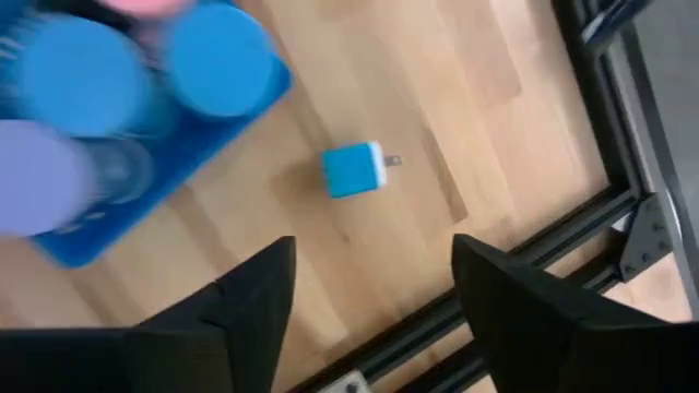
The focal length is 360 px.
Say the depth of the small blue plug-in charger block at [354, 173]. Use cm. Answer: I'd estimate 24.6 cm.
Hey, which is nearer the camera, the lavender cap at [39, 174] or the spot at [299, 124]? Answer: Looks like the lavender cap at [39, 174].
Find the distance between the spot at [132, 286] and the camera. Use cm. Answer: The depth is 24.6 cm.
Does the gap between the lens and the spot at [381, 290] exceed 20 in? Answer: no
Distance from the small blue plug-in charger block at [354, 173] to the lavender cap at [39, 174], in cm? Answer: Estimated: 16.5 cm.
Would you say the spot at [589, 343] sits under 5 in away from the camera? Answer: yes
